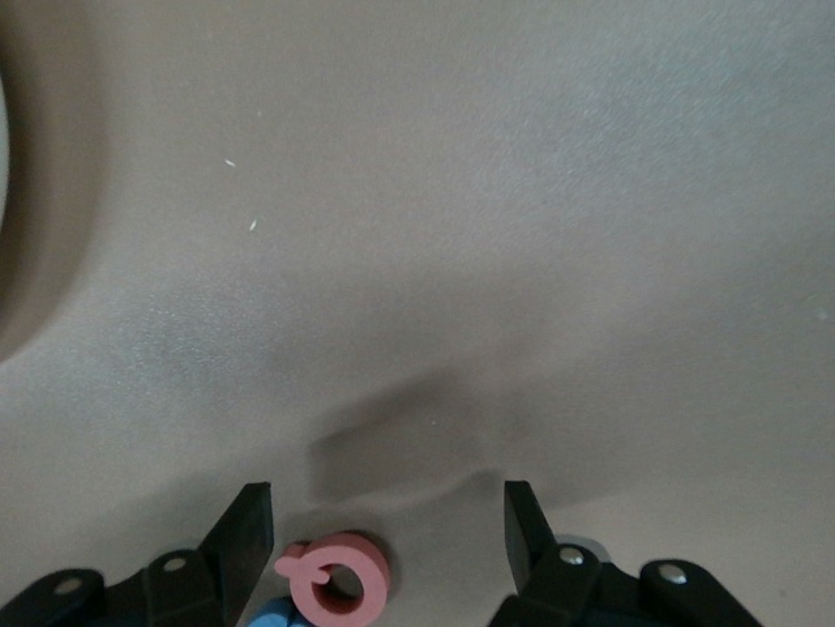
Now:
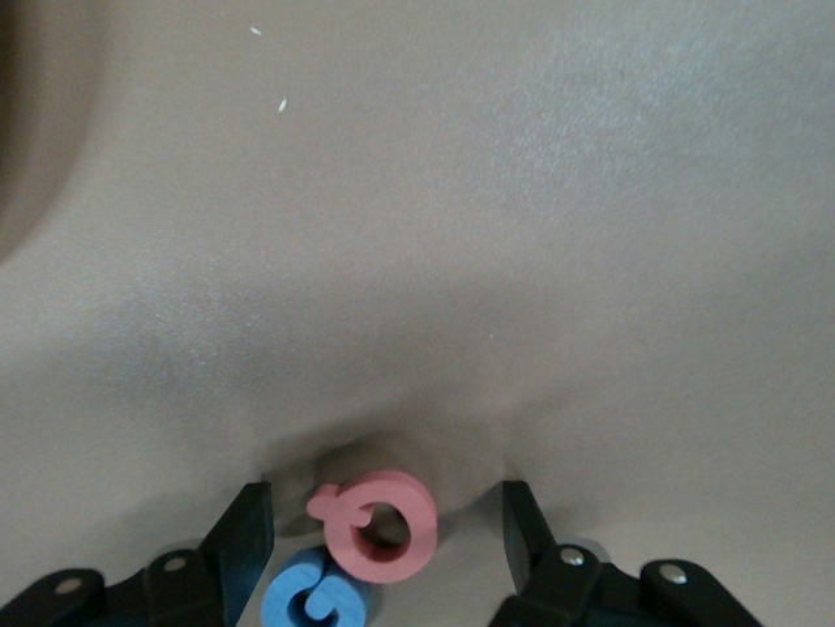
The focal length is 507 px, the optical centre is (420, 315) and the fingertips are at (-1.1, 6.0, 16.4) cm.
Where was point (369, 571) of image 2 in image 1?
[329, 621]
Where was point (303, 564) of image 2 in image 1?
[272, 614]
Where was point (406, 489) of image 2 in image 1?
[360, 553]
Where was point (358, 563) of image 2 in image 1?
[319, 614]
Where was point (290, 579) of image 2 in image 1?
[261, 626]
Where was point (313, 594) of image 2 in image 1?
out of view
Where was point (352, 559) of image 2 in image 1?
[314, 611]
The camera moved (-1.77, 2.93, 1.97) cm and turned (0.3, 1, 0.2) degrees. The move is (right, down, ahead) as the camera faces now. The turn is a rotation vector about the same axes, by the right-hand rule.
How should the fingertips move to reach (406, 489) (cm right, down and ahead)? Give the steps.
Same point in image 1: (360, 553)
Lens distortion: small
Corrected for the turn = (360, 553) rotated by (-0.3, -1, -0.2) degrees = (352, 557)
Parallax in y = 557 − 489 = 68 px
Pixels from centre = 557 − 315 = 242 px
Depth = (focal length × move down − pixels from centre × move ahead) / parallax = (507 × 2.93 − 242 × 1.97) / 68 = (1485.51 − 476.74) / 68 = 1008.77 / 68 = 14.8 cm
Right of the camera = (x − centre x) × depth / focal length = (406 − 420) × 14.8 / 507 = -0.4 cm
Down from the camera = (y − centre y) × depth / focal length = (489 − 315) × 14.8 / 507 = 5.1 cm
From the fingertips = (right, down, depth) − fingertips = (-0.4, 5.1, 14.8) − (-1.1, 6.0, 16.4) = (0.7, -0.9, -1.6) cm
Between the fingers? maybe
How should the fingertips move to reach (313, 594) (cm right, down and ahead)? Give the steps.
Same point in image 1: out of view, so can't triangulate
Estimated depth ≈ 14.8 cm
Right of the camera = (x − centre x) × depth / focal length = (313 − 420) × 14.8 / 507 = -3.1 cm
Down from the camera = (y − centre y) × depth / focal length = (594 − 315) × 14.8 / 507 = 8.1 cm
From the fingertips = (right, down, depth) − fingertips = (-3.1, 8.1, 14.8) − (-1.1, 6.0, 16.4) = (-2.0, 2.1, -1.6) cm
Between the fingers? no
